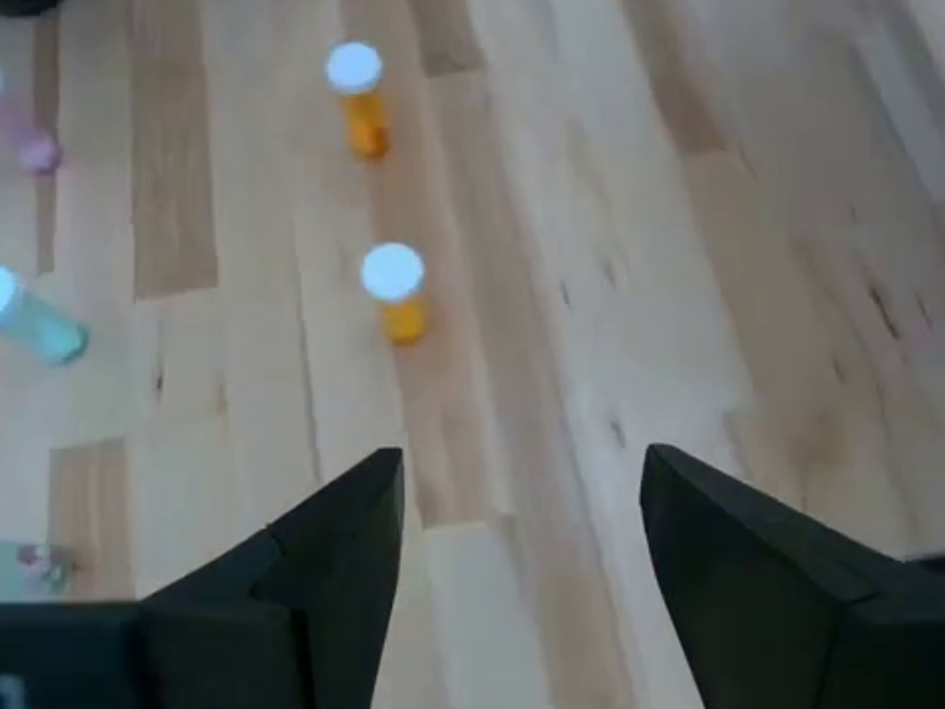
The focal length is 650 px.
Width-wise, the orange bottle at <391, 263> comes in at 0.8 in.
The z-distance from the camera to the orange bottle at <391, 263> is 11.1 in.
